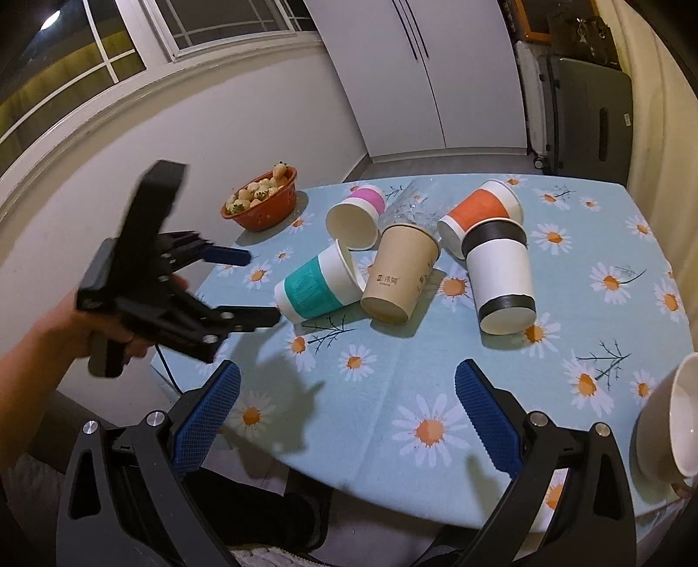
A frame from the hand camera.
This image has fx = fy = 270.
range to the teal-banded cup located at (x=316, y=286) (millimeters) ... 273
the orange-banded cup located at (x=477, y=209) depth from viewpoint (millimeters) ... 258
the black-and-white cup located at (x=501, y=274) or the pink-banded cup located at (x=356, y=214) in front ... black-and-white cup
the brown cup located at (x=399, y=271) observed depth (millimeters) ... 245
point (x=467, y=257) depth (millimeters) ... 241
depth of point (x=528, y=271) (millimeters) ... 194
depth of point (x=450, y=445) (millimeters) ... 174
the brown cup located at (x=399, y=271) → the teal-banded cup located at (x=316, y=286) length (millimeters) ... 86
